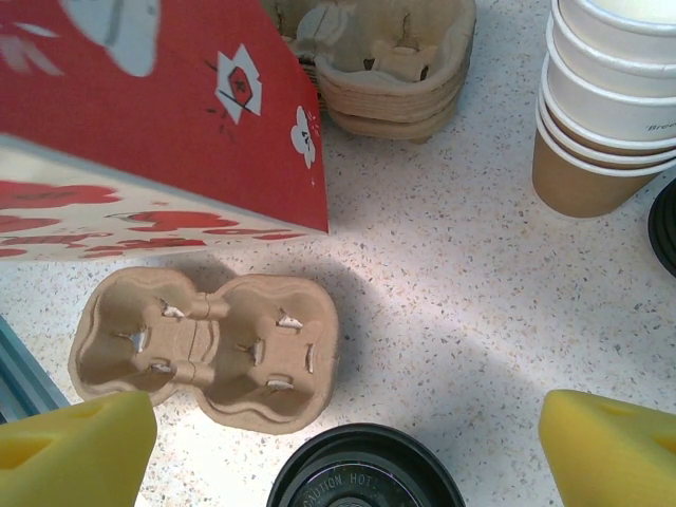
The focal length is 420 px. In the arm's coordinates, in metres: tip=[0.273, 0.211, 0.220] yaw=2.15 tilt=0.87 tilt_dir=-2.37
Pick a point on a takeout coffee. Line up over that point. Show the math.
Takeout coffee: pixel (364, 469)
Spot straight below the gripper: (414, 419)
Error right in the image ≈ -0.013 m
Error up in the image ≈ -0.020 m
Image right, in the arm's axes = (cos(yaw), sin(yaw)) = (cos(2.15), sin(2.15)) = (-0.547, 0.837)
Image up, in the arm's axes = (-sin(yaw), cos(yaw)) = (-0.837, -0.547)
Move = error right × image right + error up × image up = -0.013 × (-0.547, 0.837) + (-0.020) × (-0.837, -0.547) = (0.024, 0.000) m
Goal = tip + move = (0.273, 0.211) + (0.024, 0.000) = (0.297, 0.211) m
Length of the move = √(0.024² + 0.000²) = 0.024 m
Lined up to begin with (within 0.02 m)? 0.024 ≥ 0.02, so no
